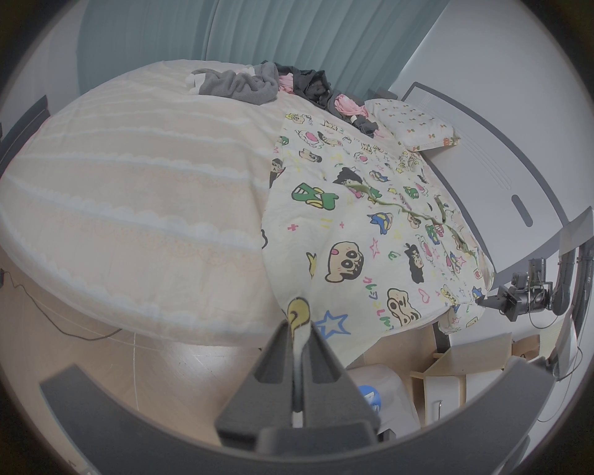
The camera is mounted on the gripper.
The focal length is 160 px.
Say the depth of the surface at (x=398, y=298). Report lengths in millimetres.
135
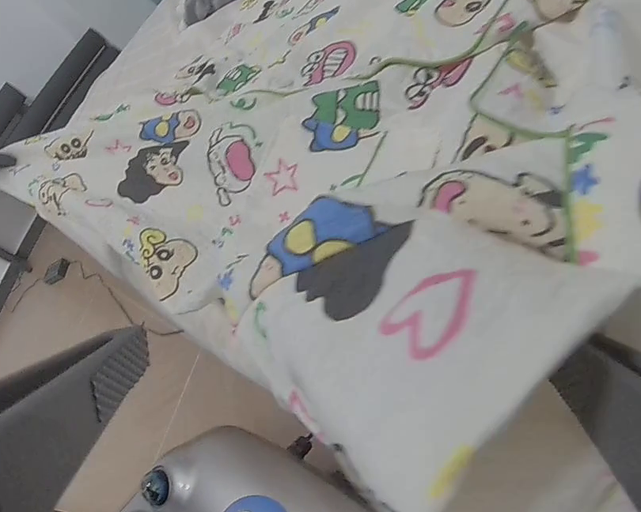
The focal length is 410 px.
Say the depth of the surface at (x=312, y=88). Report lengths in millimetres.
273
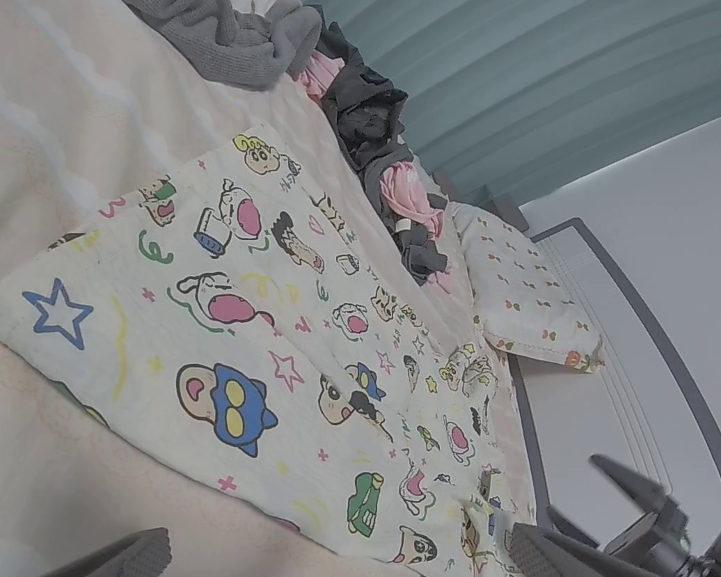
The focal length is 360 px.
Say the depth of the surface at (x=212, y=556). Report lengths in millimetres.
121
